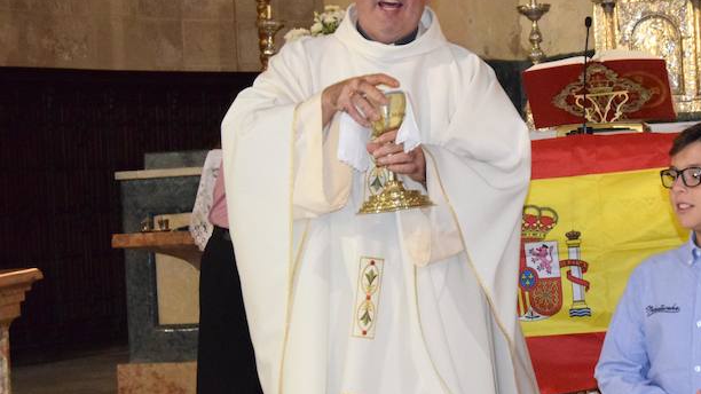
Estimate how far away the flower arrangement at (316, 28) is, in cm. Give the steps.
Edges: (285, 41), (346, 9)
Real span ≈ 36.5 cm
Span in pixels = sqrt((346 - 285)^2 + (41 - 9)^2) = 69 px
Focal length ≈ 1520 px
Distance = focal length * real span / span in pixels = 1520 * 36.5 / 69 = 804.1 cm
